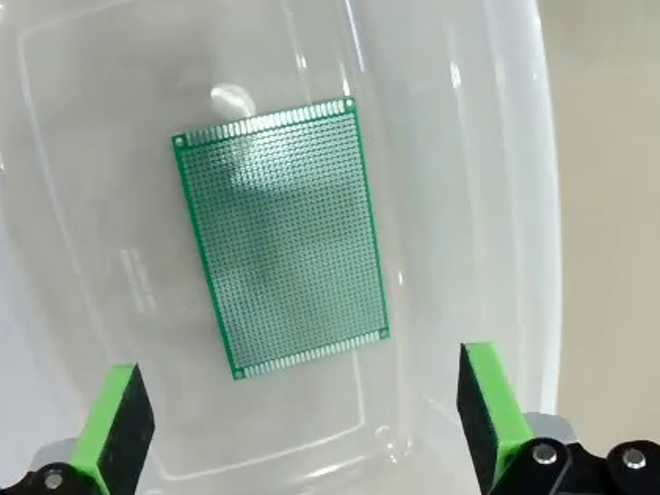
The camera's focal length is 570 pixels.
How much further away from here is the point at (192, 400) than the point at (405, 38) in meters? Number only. 0.057
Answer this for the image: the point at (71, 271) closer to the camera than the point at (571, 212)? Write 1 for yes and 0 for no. 1
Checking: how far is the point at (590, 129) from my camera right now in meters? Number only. 0.286
